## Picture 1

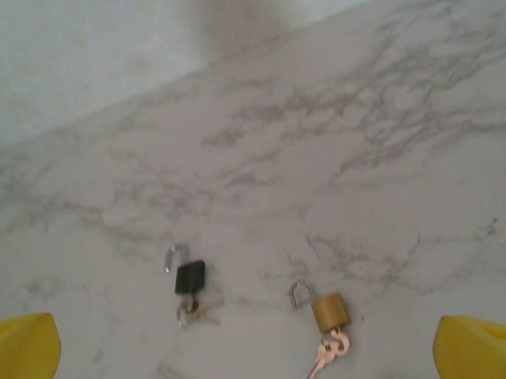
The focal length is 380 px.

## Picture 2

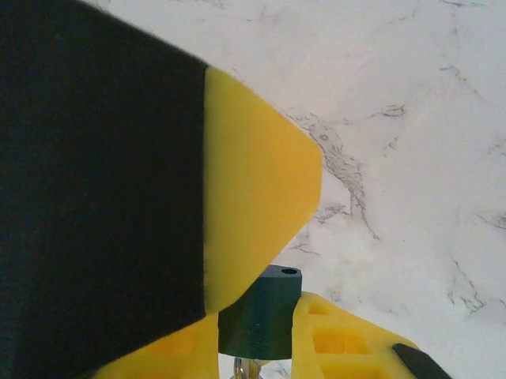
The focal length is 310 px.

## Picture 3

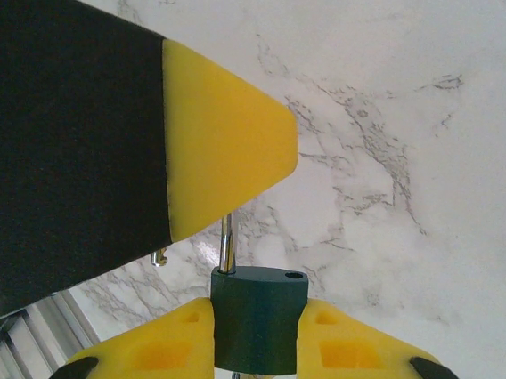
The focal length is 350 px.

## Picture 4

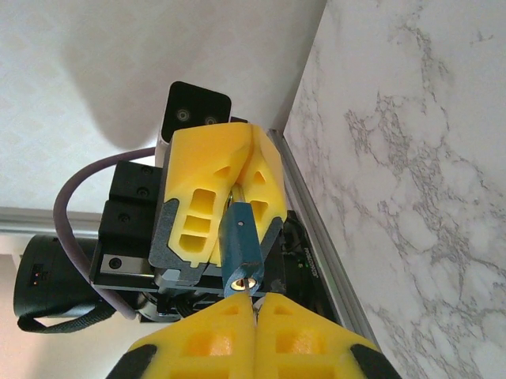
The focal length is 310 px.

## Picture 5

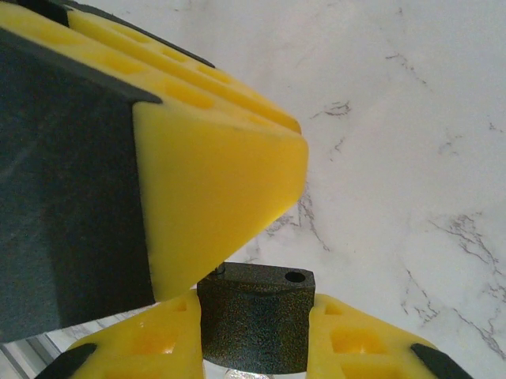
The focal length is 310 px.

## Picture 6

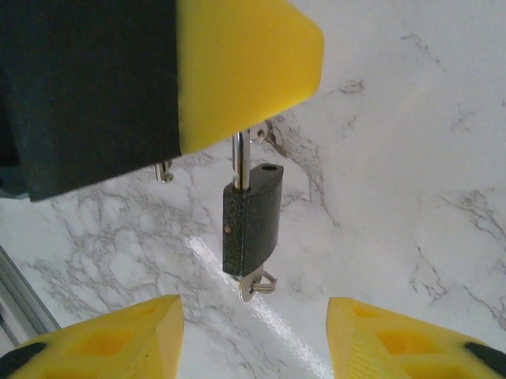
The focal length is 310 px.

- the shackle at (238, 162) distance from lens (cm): 8.4
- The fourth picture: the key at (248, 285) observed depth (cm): 9.8
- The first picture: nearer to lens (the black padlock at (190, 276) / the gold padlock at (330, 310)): gold padlock
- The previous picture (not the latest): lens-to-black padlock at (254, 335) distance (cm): 8.2
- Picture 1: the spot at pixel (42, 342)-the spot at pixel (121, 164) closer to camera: spot at pixel (42, 342)
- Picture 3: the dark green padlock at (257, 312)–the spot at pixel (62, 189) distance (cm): 5.3
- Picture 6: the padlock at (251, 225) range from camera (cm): 9.0
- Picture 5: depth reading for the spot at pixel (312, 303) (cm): 8.1
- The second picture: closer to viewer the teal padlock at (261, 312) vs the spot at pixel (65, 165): spot at pixel (65, 165)
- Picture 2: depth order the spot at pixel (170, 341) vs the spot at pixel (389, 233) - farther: spot at pixel (389, 233)
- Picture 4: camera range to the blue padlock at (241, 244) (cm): 9.7
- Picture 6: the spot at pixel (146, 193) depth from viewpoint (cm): 22.3
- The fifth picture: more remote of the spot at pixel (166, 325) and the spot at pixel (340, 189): spot at pixel (340, 189)
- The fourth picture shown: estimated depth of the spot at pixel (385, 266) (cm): 25.5
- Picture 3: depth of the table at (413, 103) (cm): 18.4
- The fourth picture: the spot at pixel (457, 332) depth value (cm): 18.7
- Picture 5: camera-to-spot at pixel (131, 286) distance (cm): 5.3
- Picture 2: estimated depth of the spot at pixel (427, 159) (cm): 18.2
